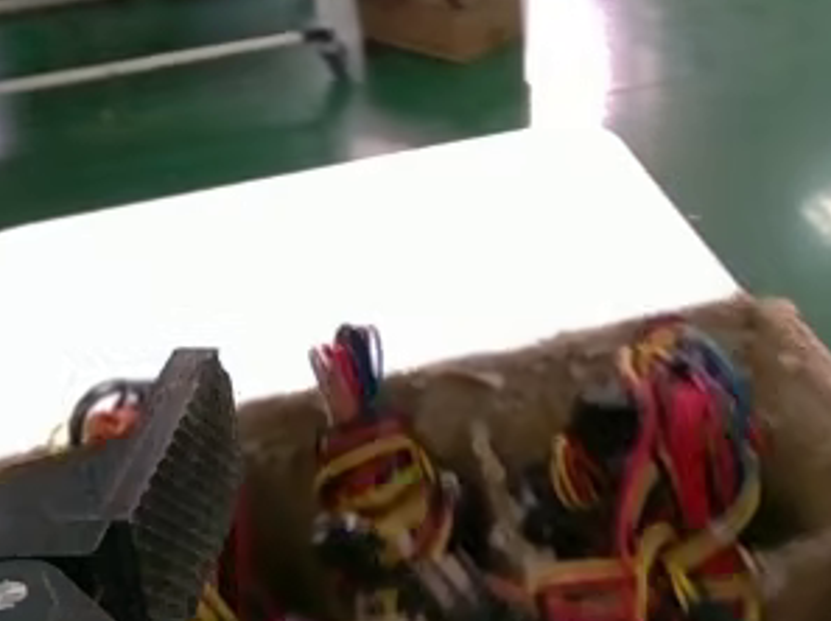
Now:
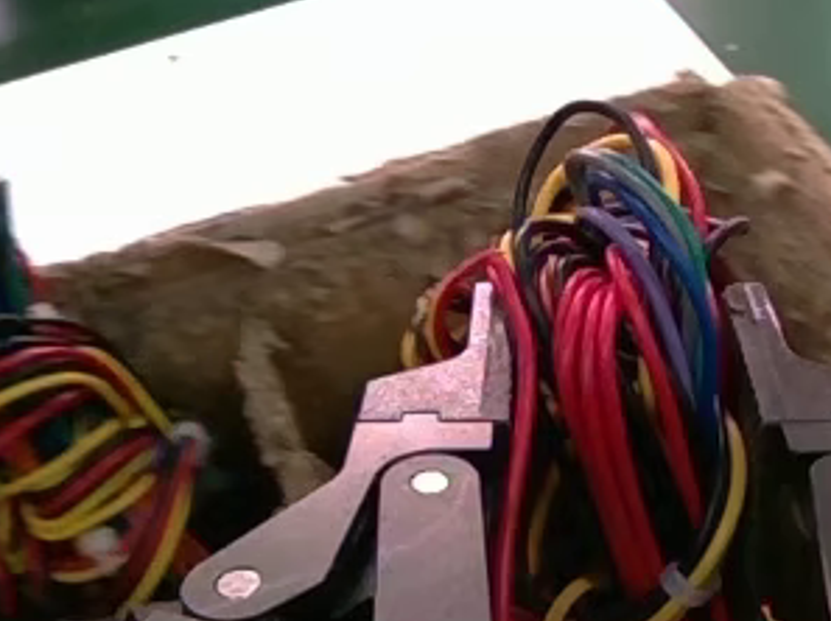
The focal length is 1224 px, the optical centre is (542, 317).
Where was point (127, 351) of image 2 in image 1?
[410, 429]
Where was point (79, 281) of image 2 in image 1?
[393, 386]
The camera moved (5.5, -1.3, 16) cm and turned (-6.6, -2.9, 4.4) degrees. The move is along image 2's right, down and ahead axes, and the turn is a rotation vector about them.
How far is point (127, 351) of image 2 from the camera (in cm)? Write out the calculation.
Match in image 1: (410, 429)
Lens distortion: small
Corrected for the turn = (410, 429) rotated by (6.6, 2.9, -4.4) degrees = (476, 295)
Parallax in x = 476 - 127 = 349 px
Pixels from centre = 476 - 542 = -66 px
Depth = (focal length * move right - pixels from centre * move ahead) / parallax = (1224 * 5.5 - (-66) * 16) / 349 = (6732 - (-1056)) / 349 = 7788 / 349 = 22.3 cm
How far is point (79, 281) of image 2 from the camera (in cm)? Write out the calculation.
Match in image 1: (393, 386)
Lens distortion: small
Corrected for the turn = (393, 386) rotated by (6.6, 2.9, -4.4) degrees = (456, 254)
Parallax in x = 456 - 79 = 377 px
Pixels from centre = 456 - 542 = -86 px
Depth = (focal length * move right - pixels from centre * move ahead) / parallax = (1224 * 5.5 - (-86) * 16) / 377 = (6732 - (-1376)) / 377 = 8108 / 377 = 21.5 cm
